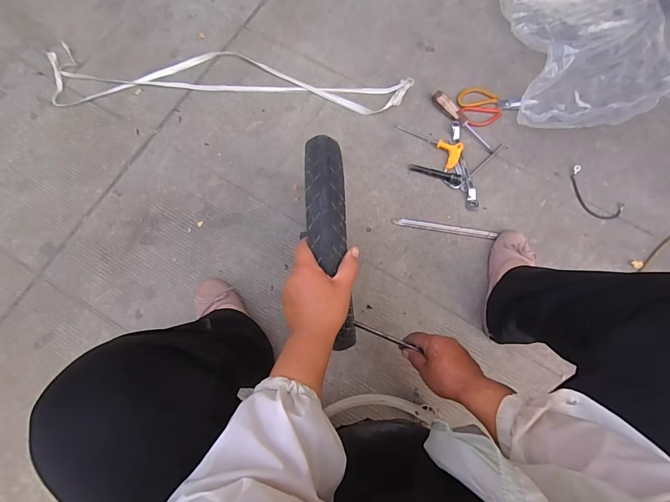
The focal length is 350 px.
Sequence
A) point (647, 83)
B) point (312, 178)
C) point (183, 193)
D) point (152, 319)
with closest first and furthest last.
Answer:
point (312, 178) → point (152, 319) → point (183, 193) → point (647, 83)

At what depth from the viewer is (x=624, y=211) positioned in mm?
827

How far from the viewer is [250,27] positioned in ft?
3.173

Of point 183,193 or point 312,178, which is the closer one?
point 312,178

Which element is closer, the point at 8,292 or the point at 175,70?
the point at 8,292

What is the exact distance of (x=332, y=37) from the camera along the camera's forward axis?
955 millimetres

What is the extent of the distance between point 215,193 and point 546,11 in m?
1.046

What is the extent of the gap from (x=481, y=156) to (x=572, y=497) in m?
0.748

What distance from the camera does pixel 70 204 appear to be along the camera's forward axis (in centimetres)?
82.2

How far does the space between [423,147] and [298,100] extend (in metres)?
0.345

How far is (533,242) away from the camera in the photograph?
81.5 cm

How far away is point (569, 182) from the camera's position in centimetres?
84.7

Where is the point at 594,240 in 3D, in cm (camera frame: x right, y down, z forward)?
(60.4, -2.5, 81.2)

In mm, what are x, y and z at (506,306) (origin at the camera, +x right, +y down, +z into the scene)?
(326, 105, 663)

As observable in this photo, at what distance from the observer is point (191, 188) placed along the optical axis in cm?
83.1

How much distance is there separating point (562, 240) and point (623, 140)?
330mm

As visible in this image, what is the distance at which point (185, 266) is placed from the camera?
0.781 meters

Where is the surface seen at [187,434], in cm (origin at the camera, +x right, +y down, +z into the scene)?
(-15.5, 19.4, 36.6)

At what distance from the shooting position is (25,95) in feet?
2.992

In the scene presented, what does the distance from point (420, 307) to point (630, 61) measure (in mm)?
891

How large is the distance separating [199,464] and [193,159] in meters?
0.733

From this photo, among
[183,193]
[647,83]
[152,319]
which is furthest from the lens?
[647,83]
